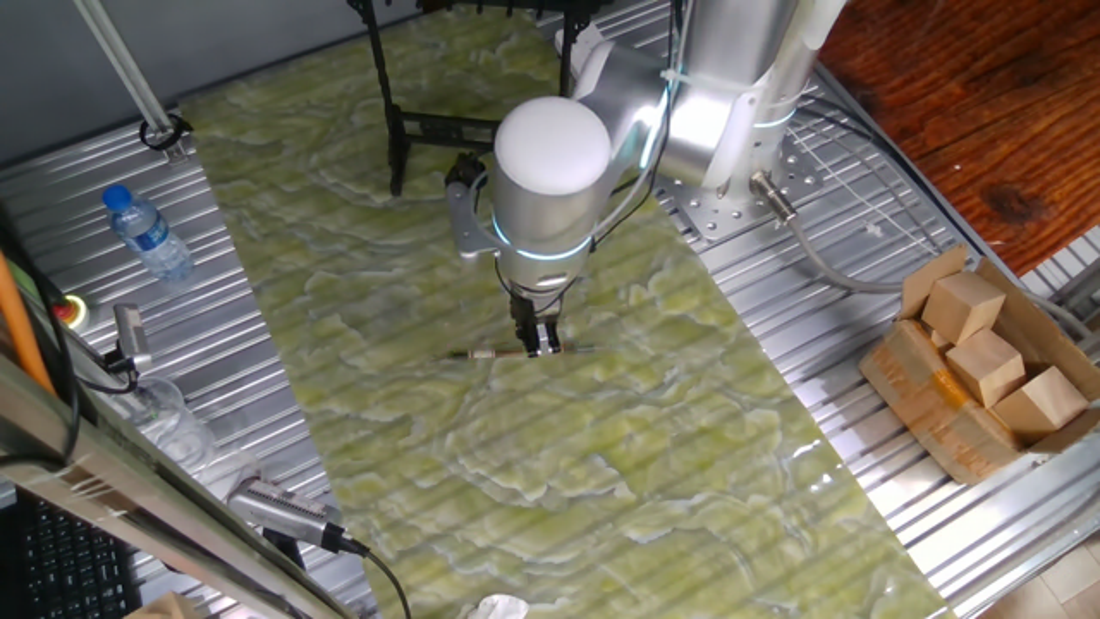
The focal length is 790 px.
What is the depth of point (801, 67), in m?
0.996
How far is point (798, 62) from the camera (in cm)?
98.3
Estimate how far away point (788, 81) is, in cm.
101.0
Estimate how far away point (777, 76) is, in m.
1.000
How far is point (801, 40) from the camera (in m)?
0.945
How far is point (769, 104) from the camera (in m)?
1.042
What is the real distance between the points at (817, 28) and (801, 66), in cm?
7.4
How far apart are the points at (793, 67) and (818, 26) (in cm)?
7.6
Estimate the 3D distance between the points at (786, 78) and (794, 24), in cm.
8.9
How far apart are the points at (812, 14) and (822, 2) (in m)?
0.019
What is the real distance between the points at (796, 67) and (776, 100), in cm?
5.6
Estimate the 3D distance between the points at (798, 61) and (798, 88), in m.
0.062
